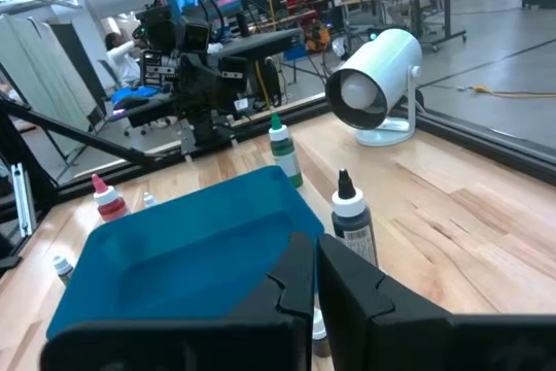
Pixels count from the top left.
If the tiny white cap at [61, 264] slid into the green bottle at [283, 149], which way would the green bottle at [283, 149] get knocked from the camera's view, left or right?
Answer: Right
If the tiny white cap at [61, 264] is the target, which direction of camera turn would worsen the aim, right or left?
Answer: Right
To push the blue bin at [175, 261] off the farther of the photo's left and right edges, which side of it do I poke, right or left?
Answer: Left
